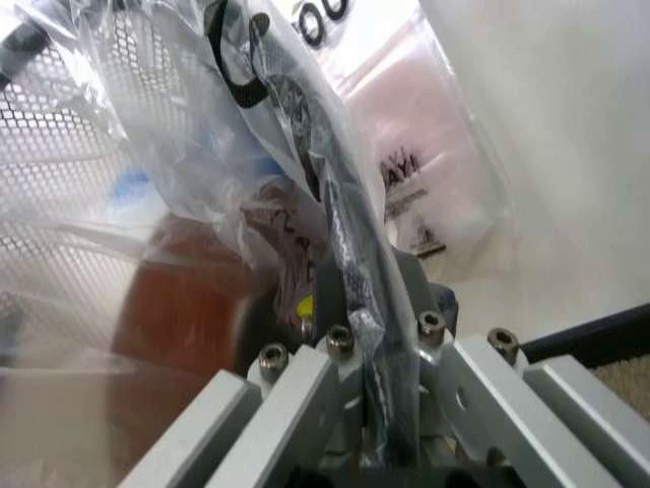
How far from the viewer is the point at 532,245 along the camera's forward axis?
1.235ft

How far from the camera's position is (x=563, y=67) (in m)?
0.299

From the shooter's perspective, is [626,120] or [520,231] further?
[520,231]

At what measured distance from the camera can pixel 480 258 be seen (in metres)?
0.330

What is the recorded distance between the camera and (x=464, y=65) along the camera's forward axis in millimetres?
325

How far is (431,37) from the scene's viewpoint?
0.273 m

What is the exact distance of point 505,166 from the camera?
35.1 centimetres

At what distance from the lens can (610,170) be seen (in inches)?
12.52

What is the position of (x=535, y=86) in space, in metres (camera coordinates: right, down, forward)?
(0.205, -0.114, 0.312)

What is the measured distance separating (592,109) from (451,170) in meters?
0.136

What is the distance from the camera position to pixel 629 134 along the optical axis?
30.1 centimetres

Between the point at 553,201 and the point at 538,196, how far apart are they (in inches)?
0.56

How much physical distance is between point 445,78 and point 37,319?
30.8 cm

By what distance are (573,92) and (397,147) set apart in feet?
0.538

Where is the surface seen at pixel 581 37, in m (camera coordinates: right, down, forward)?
(0.228, -0.137, 0.286)

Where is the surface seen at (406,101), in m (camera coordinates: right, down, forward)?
(0.079, -0.100, 0.305)

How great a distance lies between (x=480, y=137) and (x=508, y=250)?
88 millimetres

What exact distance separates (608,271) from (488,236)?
0.162 metres

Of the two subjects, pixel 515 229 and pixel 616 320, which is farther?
pixel 616 320

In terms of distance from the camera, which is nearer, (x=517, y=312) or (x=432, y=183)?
(x=432, y=183)

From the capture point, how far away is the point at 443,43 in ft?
1.056
